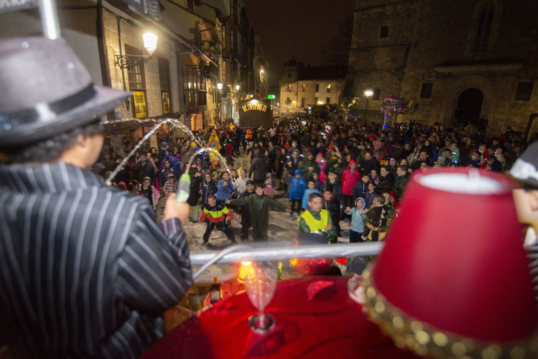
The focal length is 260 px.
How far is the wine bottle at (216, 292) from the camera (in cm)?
299.4
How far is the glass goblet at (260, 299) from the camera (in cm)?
158.3
